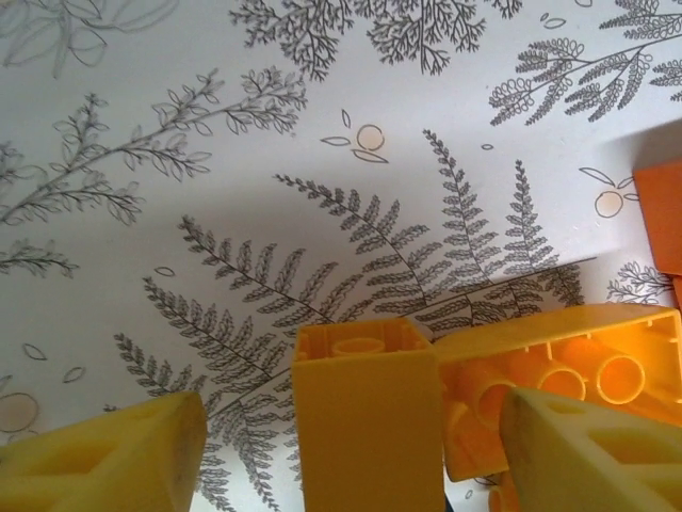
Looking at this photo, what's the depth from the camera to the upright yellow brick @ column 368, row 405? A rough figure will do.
That's 8 centimetres.
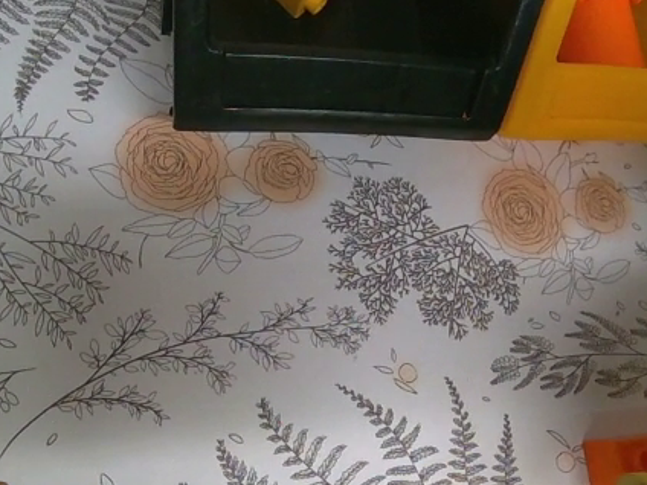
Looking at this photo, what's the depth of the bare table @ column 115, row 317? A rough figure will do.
That's 20 centimetres.
